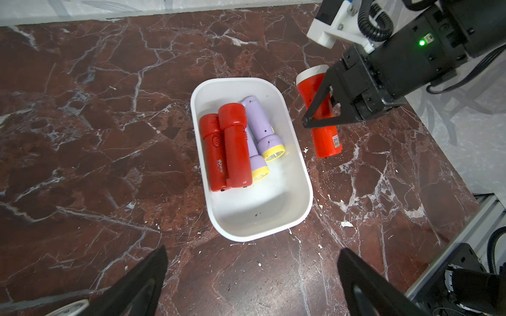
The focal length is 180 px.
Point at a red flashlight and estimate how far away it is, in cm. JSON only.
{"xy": [232, 111], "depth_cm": 27.6}
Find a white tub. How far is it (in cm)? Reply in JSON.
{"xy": [252, 212], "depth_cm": 31.1}
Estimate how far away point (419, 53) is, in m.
0.158
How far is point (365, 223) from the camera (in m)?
0.363
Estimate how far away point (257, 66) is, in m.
0.423
